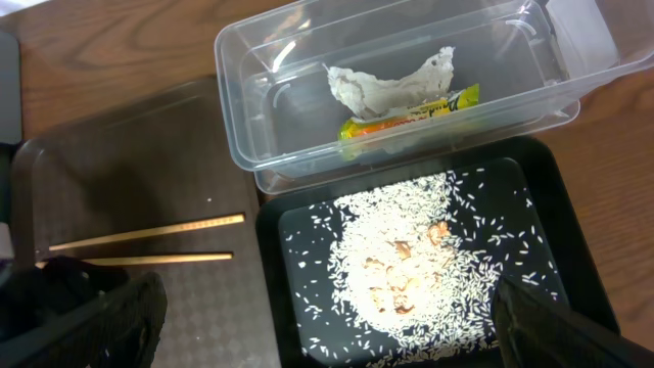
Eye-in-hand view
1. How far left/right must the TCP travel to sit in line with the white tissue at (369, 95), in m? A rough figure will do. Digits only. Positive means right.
0.04
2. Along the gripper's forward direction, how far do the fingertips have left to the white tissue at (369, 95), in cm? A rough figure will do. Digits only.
26
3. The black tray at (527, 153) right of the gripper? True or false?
true
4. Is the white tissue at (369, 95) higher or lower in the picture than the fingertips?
higher
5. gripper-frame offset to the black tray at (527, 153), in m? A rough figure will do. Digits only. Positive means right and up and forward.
(0.19, -0.03, 0.22)
